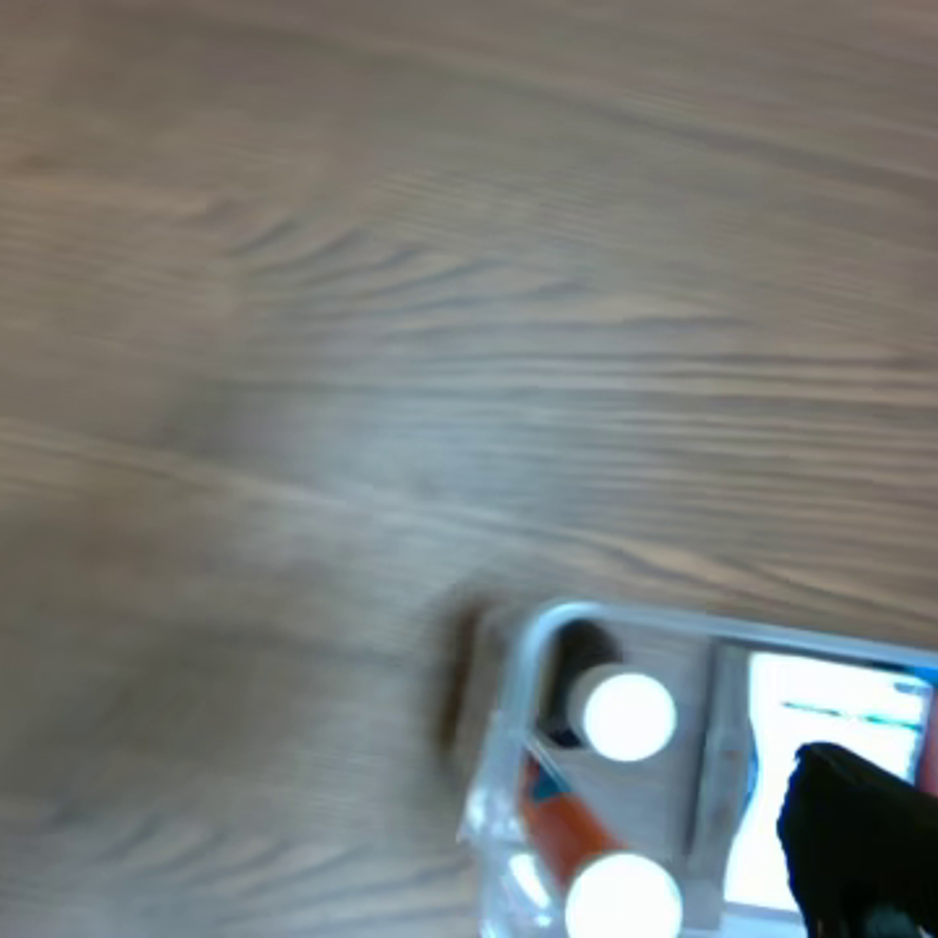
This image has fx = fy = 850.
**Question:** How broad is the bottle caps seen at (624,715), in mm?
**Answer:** 36 mm.

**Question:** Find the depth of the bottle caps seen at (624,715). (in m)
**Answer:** 0.284 m.

